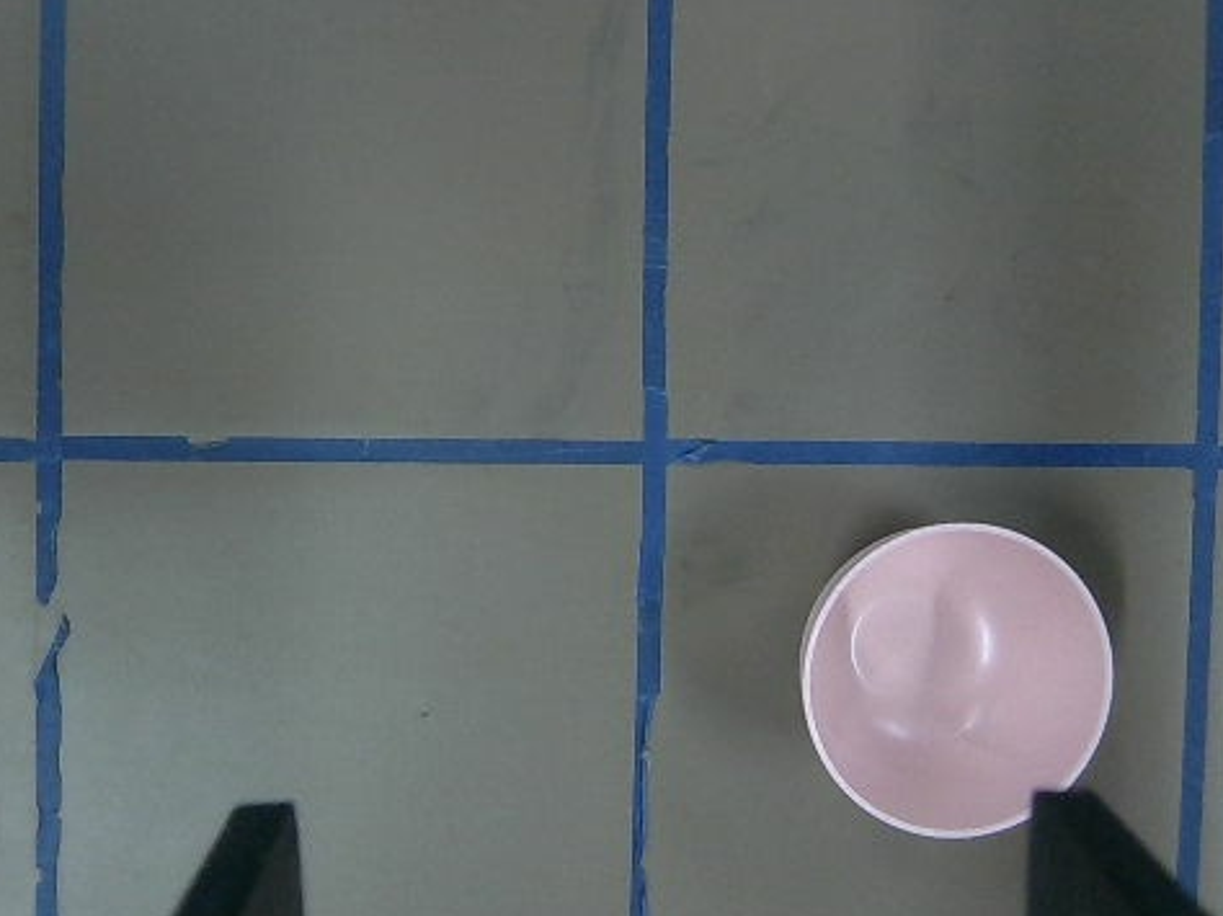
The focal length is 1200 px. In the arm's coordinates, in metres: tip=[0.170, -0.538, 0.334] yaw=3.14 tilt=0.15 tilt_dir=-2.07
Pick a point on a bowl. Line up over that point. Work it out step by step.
Bowl: at (955, 646)
Going straight down, the gripper lands at: (549, 556)
Error right in the image: about 0.168 m
Error up in the image: about -0.042 m
Image right, in the arm's axes = (cos(yaw), sin(yaw)) = (cos(3.14), sin(3.14)) = (-1.000, 0.002)
Image up, in the arm's axes = (-sin(yaw), cos(yaw)) = (-0.002, -1.000)
Move = error right * image right + error up * image up = 0.168 * (-1.000, 0.002) + (-0.042) * (-0.002, -1.000) = (-0.168, 0.042) m
New position = tip + move = (0.170, -0.538) + (-0.168, 0.042) = (0.002, -0.496) m
Distance to move = sqrt((-0.168)^2 + 0.042^2) = 0.173 m
Lined up before moving (within 0.02 m)? 0.173 >= 0.02, so no
